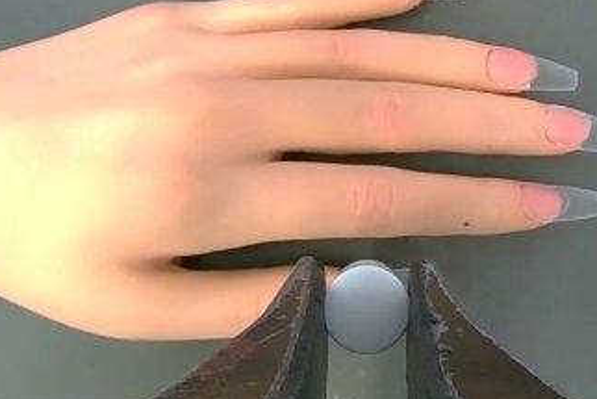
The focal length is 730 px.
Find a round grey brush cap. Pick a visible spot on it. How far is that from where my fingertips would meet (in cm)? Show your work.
Where the fingertips would meet: pixel (372, 275), depth ≈ 14.9 cm
Round grey brush cap: pixel (368, 296), depth ≈ 12.7 cm
Ahead = object depth - fingertip depth = 12.7 - 14.9 = -2.2 cm
Right of the fingertips ≈ 0.0 cm
Down from the fingertips ≈ 0.1 cm
Total distance = sqrt(ahead^2 + right^2 + down^2) = sqrt((-2.2)^2 + 0.0^2 + 0.1^2) = 2.2 cm
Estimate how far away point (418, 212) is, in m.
0.173
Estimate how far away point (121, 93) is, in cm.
17.1
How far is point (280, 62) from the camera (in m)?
0.178
